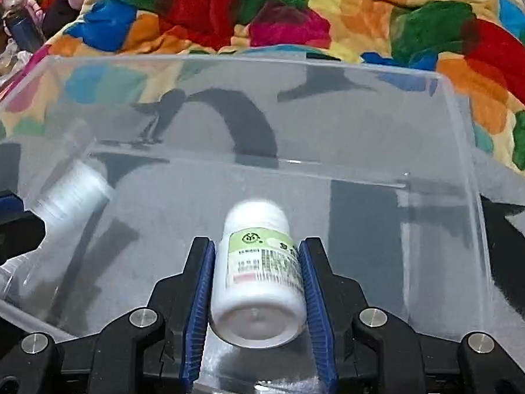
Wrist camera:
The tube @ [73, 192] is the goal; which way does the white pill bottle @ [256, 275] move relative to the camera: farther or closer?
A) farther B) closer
A)
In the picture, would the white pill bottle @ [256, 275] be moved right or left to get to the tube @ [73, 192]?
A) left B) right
A)
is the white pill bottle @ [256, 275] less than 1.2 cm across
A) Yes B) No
B)
